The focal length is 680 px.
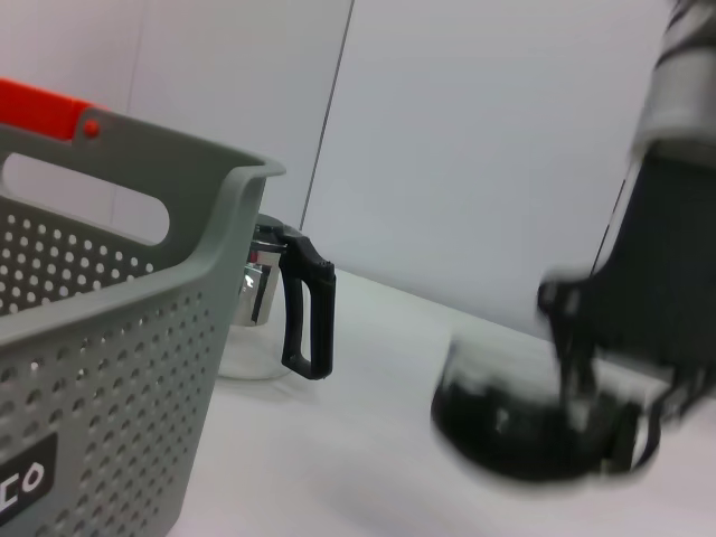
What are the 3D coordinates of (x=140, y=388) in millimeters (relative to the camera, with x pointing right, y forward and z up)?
(-76, 248, -42)

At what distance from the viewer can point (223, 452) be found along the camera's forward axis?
43.1 centimetres

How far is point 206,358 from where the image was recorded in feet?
1.00

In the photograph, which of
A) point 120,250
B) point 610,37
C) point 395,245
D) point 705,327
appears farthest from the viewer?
point 395,245

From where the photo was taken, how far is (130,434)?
0.25 metres

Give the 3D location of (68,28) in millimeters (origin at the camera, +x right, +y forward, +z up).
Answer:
(-204, 499, 177)

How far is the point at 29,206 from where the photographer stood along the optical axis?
383mm

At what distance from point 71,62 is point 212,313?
0.32 m

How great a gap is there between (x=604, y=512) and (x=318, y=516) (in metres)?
0.22

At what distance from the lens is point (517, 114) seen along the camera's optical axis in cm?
84.1

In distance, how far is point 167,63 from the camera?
69.4cm

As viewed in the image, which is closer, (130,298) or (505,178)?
(130,298)

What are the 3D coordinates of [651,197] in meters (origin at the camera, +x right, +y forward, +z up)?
(0.129, 0.295, 0.032)

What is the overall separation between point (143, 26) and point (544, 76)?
0.48 m

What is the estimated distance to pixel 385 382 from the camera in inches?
23.67

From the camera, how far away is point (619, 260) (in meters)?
0.31

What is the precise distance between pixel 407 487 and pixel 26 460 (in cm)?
29.4

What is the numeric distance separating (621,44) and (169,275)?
0.72 metres

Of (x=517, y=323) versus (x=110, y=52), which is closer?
(x=110, y=52)

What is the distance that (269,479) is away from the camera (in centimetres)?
41.6

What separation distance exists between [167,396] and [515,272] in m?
0.67

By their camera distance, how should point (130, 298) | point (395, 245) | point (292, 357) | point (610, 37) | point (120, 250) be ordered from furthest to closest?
1. point (395, 245)
2. point (610, 37)
3. point (292, 357)
4. point (120, 250)
5. point (130, 298)

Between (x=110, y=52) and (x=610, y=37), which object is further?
(x=610, y=37)
